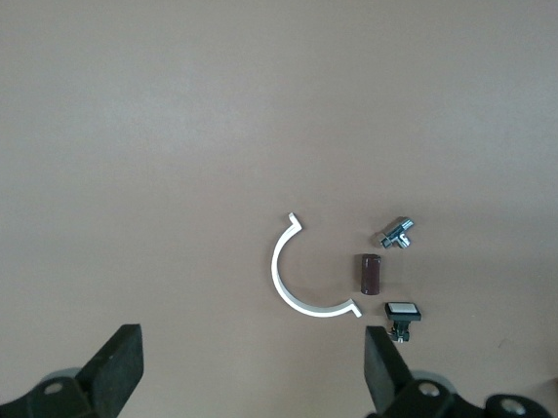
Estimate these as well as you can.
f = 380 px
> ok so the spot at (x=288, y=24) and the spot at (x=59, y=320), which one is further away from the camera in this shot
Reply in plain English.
As for the spot at (x=288, y=24) and the spot at (x=59, y=320), the farther away is the spot at (x=59, y=320).
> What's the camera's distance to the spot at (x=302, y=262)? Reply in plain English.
The distance from the camera to the spot at (x=302, y=262) is 626 millimeters.
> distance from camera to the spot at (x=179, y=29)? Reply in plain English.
From the lens, the spot at (x=179, y=29) is about 584 millimeters away.
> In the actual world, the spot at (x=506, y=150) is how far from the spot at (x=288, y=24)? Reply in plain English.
The distance from the spot at (x=506, y=150) to the spot at (x=288, y=24) is 390 millimeters.
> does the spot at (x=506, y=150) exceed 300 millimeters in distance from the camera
yes
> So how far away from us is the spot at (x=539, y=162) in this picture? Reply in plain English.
The spot at (x=539, y=162) is at a depth of 584 millimeters.
